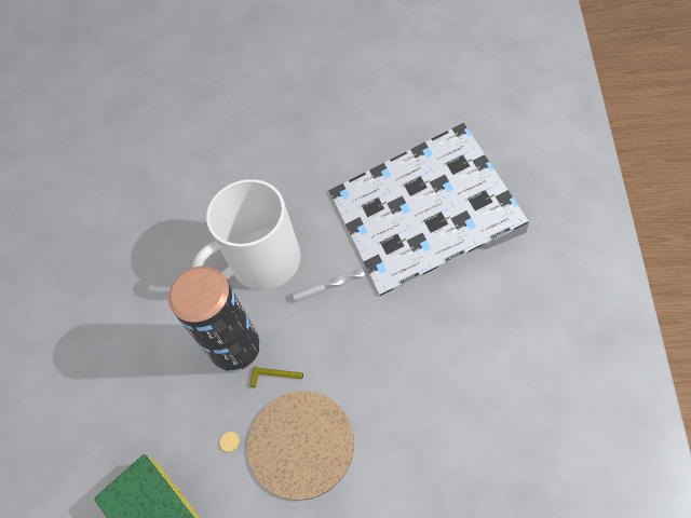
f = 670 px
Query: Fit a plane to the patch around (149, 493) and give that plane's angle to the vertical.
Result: About 90°
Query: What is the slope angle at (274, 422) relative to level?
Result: About 0°
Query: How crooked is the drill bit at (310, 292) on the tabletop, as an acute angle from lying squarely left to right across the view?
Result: About 20°
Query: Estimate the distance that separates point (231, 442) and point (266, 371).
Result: About 3 inches
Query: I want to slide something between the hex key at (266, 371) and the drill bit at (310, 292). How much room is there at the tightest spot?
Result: About 3 inches
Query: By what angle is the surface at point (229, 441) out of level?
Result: About 0°
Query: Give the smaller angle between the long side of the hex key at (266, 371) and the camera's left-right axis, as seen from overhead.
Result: About 9°
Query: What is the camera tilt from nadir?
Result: About 29°
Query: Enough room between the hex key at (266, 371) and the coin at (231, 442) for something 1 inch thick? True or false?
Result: True
